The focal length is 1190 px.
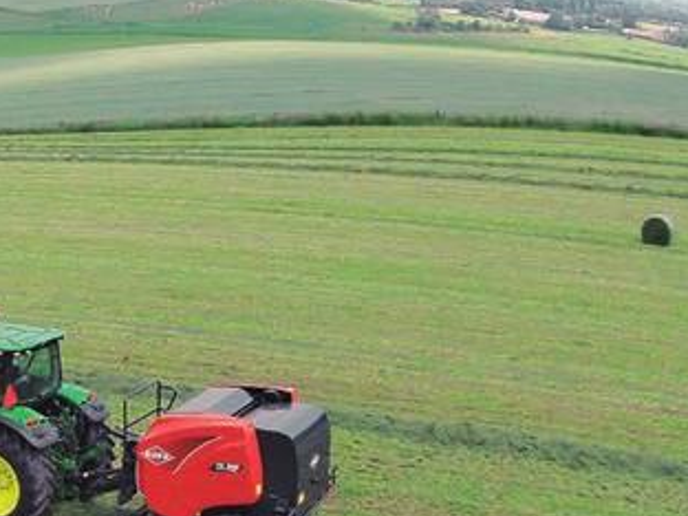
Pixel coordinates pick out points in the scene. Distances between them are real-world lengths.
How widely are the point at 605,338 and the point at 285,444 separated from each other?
9.87 metres

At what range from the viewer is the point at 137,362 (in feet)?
55.6

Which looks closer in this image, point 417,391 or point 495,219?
point 417,391

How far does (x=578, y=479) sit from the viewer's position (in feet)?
45.9

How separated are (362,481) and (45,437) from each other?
12.8ft

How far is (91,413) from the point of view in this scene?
38.7 feet

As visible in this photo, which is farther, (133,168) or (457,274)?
(133,168)

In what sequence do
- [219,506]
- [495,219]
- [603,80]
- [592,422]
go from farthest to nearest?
[603,80] > [495,219] > [592,422] > [219,506]

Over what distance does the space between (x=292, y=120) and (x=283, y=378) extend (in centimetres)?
2474

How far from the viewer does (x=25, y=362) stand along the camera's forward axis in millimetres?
11665

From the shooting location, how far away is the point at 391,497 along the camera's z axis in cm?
1308

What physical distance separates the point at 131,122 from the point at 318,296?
71.0ft

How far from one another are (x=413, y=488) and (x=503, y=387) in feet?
12.3

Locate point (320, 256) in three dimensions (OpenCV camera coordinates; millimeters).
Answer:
(-501, -18, 23361)

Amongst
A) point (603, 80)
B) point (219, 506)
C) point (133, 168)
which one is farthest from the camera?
point (603, 80)

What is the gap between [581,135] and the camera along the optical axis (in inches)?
1544

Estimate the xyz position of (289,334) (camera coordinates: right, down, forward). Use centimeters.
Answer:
(-86, 118, 1862)

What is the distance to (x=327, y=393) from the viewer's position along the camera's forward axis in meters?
16.1

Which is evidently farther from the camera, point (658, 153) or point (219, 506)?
point (658, 153)

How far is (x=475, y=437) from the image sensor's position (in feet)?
48.9

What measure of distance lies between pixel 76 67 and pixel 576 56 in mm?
33880

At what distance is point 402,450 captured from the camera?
1444cm

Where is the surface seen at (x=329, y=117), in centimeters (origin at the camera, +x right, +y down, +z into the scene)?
(-60, -464, 4061)
